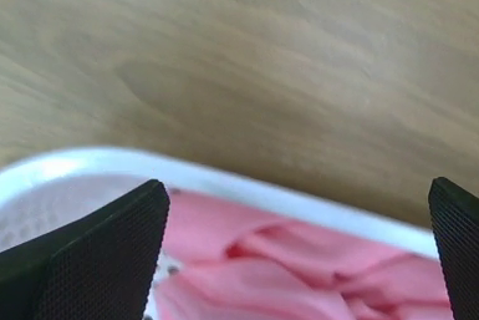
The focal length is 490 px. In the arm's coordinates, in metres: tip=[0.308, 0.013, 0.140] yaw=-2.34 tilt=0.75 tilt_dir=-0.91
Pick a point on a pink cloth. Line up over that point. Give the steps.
Pink cloth: pixel (362, 301)
Going straight down, the gripper lands at: (274, 130)
Error right in the image ~ 0.036 m
Error up in the image ~ -0.075 m
Image right, in the arm's axes = (cos(yaw), sin(yaw)) = (cos(-2.34), sin(-2.34)) = (-0.696, -0.718)
Image up, in the arm's axes = (-sin(yaw), cos(yaw)) = (0.718, -0.696)
Move = error right * image right + error up * image up = 0.036 * (-0.696, -0.718) + (-0.075) * (0.718, -0.696) = (-0.079, 0.026) m
New position = tip + move = (0.308, 0.013) + (-0.079, 0.026) = (0.229, 0.039) m
Distance to move = sqrt((-0.079)**2 + 0.026**2) = 0.083 m
Lined up before the move (within 0.02 m)? 0.083 >= 0.02, so no
